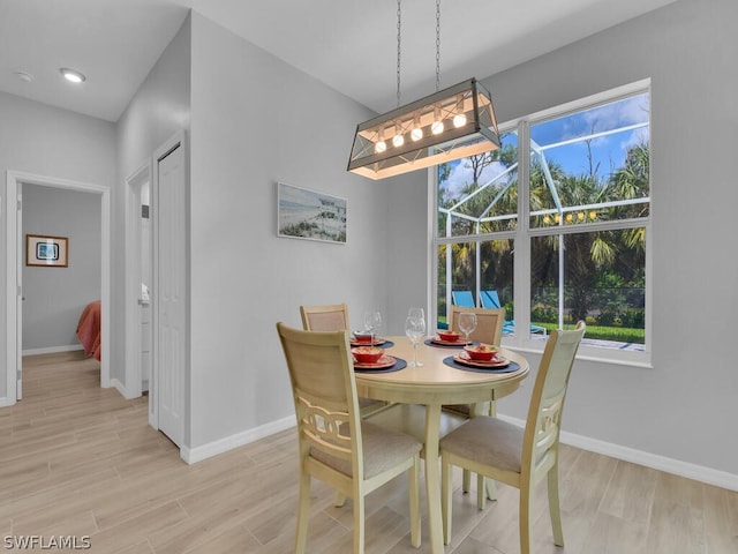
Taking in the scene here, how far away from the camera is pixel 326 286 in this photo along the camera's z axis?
325 centimetres

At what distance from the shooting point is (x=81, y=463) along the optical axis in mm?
2271

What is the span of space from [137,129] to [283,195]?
5.36 feet

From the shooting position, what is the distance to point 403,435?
1.59 metres

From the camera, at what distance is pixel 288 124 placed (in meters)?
2.93

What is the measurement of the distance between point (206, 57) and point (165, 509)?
9.05ft

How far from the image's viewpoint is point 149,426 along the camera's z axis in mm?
2859

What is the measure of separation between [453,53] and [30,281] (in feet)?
21.7

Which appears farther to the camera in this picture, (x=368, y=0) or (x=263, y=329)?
(x=263, y=329)

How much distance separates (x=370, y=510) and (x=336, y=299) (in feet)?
6.06

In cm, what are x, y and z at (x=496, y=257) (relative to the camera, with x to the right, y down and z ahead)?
(114, -17, 314)

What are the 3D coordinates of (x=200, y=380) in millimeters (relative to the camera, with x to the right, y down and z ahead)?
(-1130, 690, 2348)

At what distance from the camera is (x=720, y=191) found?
6.85 ft

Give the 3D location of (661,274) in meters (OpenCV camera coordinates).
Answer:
(1.89, -0.02, 2.27)

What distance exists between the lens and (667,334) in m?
2.23

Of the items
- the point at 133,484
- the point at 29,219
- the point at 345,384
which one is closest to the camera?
the point at 345,384

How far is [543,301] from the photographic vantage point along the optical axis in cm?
289

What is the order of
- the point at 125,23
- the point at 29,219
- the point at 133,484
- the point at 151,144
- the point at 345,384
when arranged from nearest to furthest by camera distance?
the point at 345,384
the point at 133,484
the point at 125,23
the point at 151,144
the point at 29,219

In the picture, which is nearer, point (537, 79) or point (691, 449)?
point (691, 449)

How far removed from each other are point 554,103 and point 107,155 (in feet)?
14.5

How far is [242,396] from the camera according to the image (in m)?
2.59

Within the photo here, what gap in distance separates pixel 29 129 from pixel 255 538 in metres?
4.15

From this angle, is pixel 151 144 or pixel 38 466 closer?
pixel 38 466
